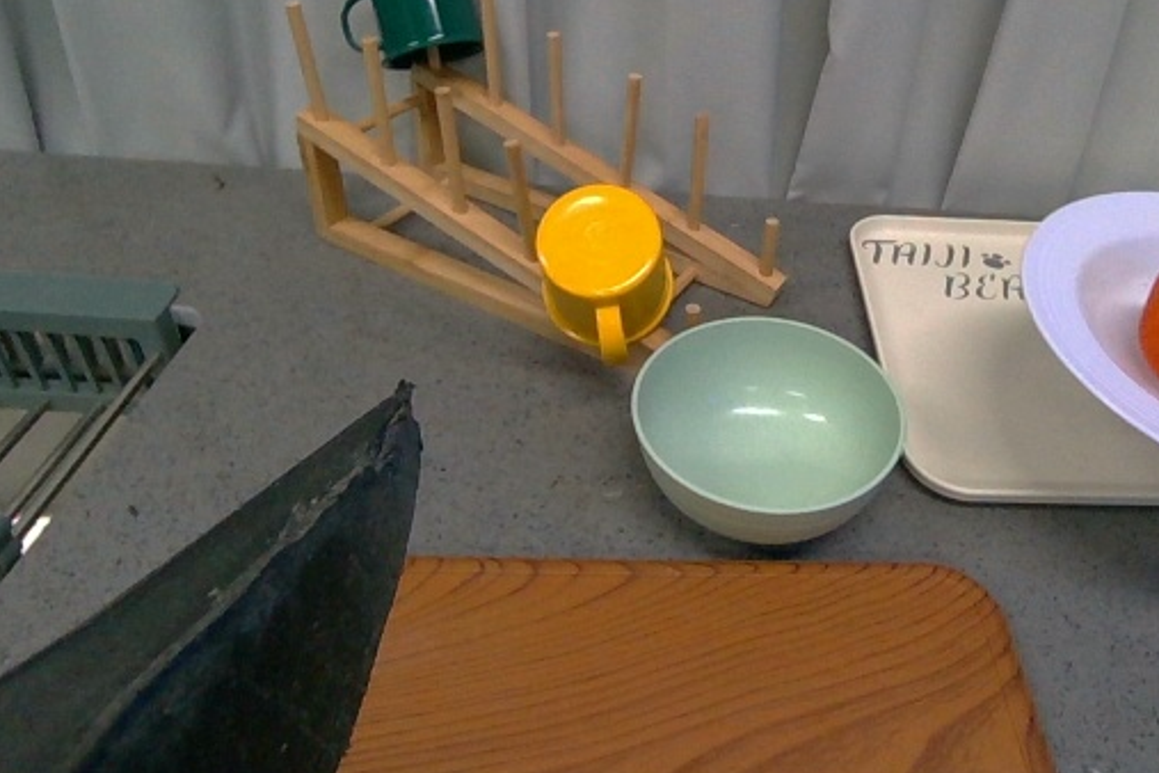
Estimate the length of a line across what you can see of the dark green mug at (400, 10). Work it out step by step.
Real span: about 10.4 cm
Endpoints: (340, 19), (476, 0)
Apparent span = sqrt((476 - 340)^2 + (19 - 0)^2) = 137 px
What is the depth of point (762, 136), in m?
0.707
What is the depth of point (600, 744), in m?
0.353
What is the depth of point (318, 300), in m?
0.602
